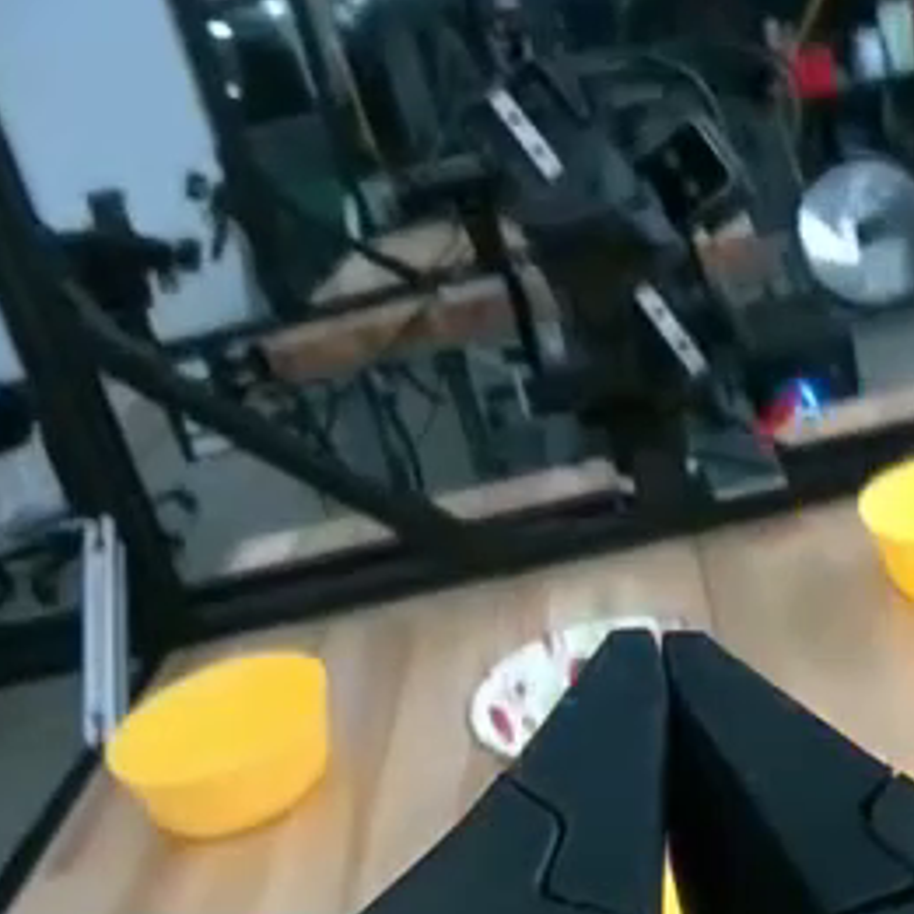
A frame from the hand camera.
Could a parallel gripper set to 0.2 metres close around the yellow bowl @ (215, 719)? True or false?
true
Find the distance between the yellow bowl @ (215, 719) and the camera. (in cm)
63.0
